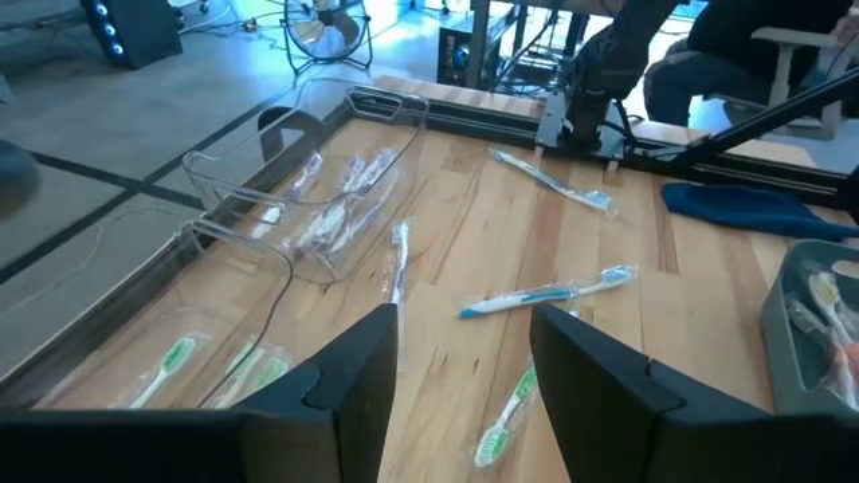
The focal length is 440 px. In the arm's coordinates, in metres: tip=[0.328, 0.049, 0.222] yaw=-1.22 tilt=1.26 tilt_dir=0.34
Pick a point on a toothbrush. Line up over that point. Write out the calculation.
Toothbrush: pixel (177, 356)
Where the gripper would land: below the picture
Gap right in the picture: about -0.216 m
Gap up in the picture: about 0.150 m
Picture right, in the arm's axes = (cos(yaw), sin(yaw)) = (cos(-1.22), sin(-1.22)) = (0.344, -0.939)
Picture up, in the arm's axes = (-sin(yaw), cos(yaw)) = (0.939, 0.344)
Move = gap right * picture right + gap up * picture up = -0.216 * (0.344, -0.939) + 0.150 * (0.939, 0.344) = (0.067, 0.254) m
New position = tip + move = (0.328, 0.049) + (0.067, 0.254) = (0.395, 0.303) m
Length of the move = sqrt(0.067^2 + 0.254^2) = 0.263 m
Lined up to begin with (within 0.02 m)? 0.263 >= 0.02, so no
